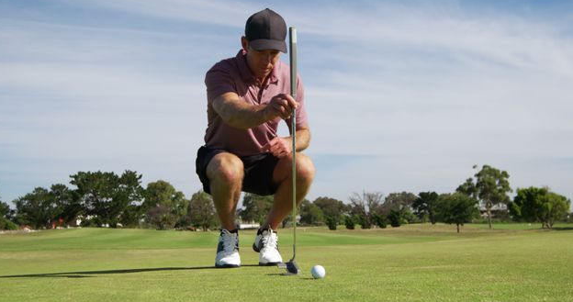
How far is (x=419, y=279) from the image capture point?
3.91 meters

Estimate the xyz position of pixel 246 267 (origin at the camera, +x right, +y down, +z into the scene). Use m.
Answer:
(-0.38, 1.09, 5.49)

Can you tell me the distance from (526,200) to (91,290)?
8344cm

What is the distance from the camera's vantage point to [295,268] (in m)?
4.54

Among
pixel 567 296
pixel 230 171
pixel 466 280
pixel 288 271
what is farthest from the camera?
pixel 230 171

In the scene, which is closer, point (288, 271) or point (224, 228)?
point (288, 271)

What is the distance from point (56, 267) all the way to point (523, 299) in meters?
5.98

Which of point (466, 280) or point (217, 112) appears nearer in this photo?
point (466, 280)

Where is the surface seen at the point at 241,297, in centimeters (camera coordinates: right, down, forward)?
(-24, 78, 312)

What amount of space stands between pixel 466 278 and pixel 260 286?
1416 mm

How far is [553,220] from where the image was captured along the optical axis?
7904cm

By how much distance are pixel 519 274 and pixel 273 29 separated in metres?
2.91

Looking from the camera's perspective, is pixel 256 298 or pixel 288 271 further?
pixel 288 271

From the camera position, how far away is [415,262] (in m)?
5.94

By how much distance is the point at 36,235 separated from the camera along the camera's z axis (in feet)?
139

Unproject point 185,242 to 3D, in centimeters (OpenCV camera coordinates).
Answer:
(-502, 454, 2893)

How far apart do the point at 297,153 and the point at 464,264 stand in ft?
6.26

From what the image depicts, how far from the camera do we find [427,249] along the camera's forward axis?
1090 cm

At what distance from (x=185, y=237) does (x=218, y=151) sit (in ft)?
96.9

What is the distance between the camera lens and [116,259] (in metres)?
9.20

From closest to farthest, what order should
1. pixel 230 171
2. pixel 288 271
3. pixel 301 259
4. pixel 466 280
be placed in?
pixel 466 280
pixel 288 271
pixel 230 171
pixel 301 259

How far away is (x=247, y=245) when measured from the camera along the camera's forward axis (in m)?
26.9

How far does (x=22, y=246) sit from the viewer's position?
27.0m
